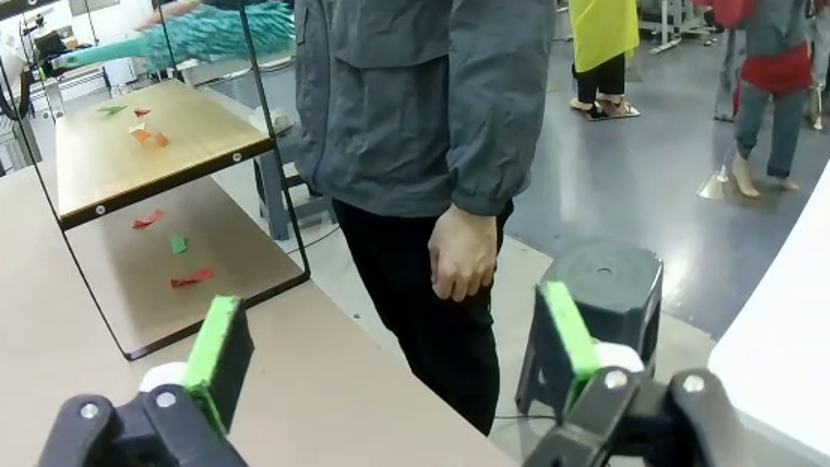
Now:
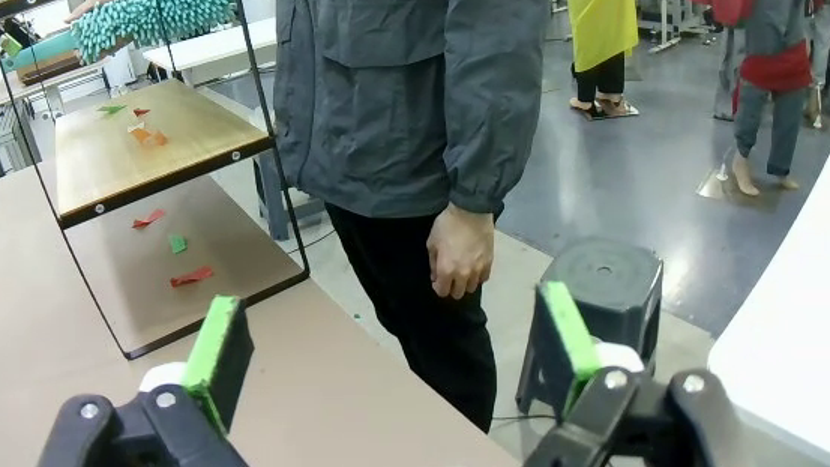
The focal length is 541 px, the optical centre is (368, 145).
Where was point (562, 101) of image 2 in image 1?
[562, 101]
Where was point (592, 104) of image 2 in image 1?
[592, 105]
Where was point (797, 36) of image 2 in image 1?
[798, 38]
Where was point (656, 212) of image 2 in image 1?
[656, 213]
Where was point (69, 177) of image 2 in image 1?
[70, 178]
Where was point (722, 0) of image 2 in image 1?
[723, 1]
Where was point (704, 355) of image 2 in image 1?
[704, 356]
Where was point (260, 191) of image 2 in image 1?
[260, 191]
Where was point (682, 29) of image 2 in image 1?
[682, 30]
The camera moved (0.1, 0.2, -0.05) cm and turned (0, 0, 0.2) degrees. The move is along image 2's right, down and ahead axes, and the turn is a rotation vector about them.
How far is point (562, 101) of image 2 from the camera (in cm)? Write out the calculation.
In image 1: (562, 101)
Lens distortion: too large to triangulate
Estimated depth ≈ 327.2 cm
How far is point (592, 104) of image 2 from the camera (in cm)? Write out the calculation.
In image 1: (592, 105)
Lens distortion: too large to triangulate
Estimated depth ≈ 304.7 cm
